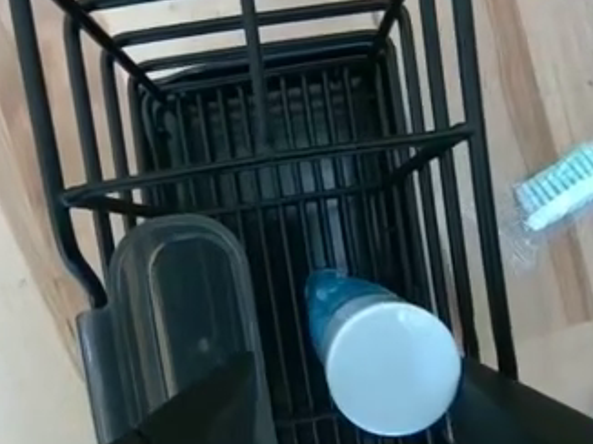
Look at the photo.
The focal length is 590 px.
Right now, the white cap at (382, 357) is 0.6 inches from the gripper tips.
